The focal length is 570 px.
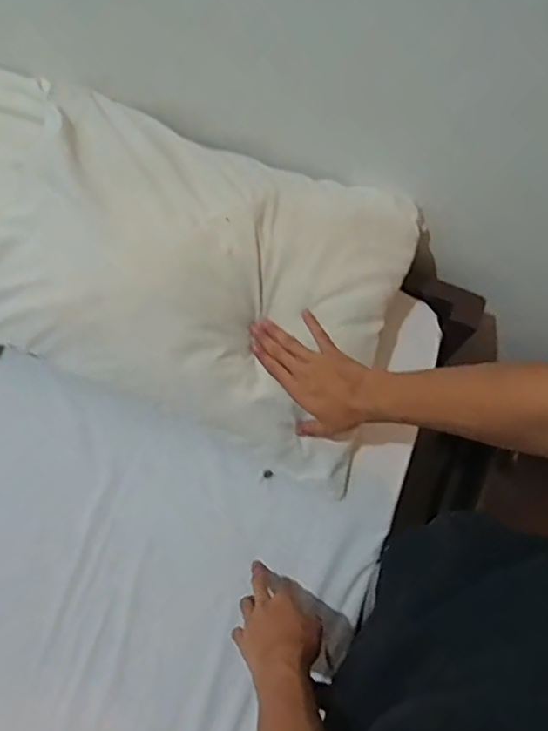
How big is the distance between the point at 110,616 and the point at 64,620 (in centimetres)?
6.1

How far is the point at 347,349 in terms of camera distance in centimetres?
75.1

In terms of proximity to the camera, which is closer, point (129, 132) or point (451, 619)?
point (451, 619)

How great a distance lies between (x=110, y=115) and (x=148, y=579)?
0.655 m

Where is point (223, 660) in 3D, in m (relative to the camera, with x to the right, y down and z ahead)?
(-0.070, 0.408, 0.811)

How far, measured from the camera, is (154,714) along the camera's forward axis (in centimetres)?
77.5

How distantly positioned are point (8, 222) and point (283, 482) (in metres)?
0.512

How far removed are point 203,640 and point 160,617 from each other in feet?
0.223

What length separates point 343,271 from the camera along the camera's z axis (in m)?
0.773

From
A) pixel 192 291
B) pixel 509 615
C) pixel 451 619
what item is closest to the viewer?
pixel 509 615

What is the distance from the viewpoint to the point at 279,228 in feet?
2.493

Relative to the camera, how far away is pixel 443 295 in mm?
890

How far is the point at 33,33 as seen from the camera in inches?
29.70

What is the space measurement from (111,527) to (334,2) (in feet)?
2.354

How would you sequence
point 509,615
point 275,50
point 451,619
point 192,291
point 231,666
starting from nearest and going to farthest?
point 509,615, point 451,619, point 275,50, point 192,291, point 231,666

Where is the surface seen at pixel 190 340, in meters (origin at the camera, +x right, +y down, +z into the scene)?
(-0.107, -0.033, 0.730)

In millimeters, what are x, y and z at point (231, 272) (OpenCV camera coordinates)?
(-55, -120, 732)

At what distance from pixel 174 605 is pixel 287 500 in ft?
0.717

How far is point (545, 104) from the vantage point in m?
0.430

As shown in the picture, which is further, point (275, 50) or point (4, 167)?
point (4, 167)

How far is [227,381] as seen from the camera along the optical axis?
28.98 inches

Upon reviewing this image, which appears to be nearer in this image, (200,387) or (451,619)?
(451,619)

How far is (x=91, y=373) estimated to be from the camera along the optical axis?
0.774m
